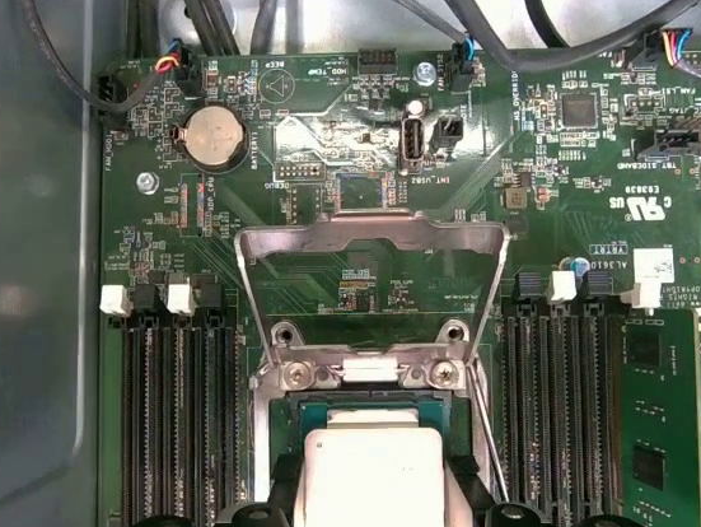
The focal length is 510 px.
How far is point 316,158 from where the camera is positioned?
171mm

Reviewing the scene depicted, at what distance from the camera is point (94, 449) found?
162mm

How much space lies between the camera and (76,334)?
0.158 meters

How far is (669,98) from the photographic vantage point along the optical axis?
6.75 inches

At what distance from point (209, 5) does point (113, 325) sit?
0.120 metres

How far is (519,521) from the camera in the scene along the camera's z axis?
0.337 feet

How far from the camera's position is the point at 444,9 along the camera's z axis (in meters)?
0.190

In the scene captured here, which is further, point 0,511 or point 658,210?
point 658,210

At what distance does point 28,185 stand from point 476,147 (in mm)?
136

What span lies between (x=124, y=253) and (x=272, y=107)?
0.232 ft

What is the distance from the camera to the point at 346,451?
5.98 inches

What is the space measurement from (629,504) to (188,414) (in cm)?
13.9

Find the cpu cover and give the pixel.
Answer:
(373, 234)

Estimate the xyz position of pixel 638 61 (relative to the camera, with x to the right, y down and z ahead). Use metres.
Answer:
(0.096, -0.067, 0.170)

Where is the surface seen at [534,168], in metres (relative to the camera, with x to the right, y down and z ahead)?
(0.062, -0.032, 0.170)

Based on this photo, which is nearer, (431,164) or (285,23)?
(431,164)

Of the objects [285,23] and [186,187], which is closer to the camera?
[186,187]

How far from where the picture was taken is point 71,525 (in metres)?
0.150
